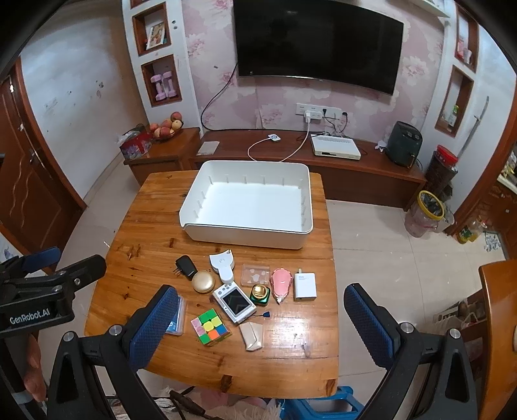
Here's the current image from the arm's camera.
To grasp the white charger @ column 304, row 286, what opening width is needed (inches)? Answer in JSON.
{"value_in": 1.9}
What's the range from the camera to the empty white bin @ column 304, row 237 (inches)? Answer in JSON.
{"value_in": 16.5}
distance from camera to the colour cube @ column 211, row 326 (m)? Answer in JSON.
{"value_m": 0.323}
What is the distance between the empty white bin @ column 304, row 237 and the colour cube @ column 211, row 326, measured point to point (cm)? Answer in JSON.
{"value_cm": 26.0}
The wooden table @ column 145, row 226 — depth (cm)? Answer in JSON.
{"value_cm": 52.6}
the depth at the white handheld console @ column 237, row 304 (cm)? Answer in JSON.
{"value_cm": 37.3}
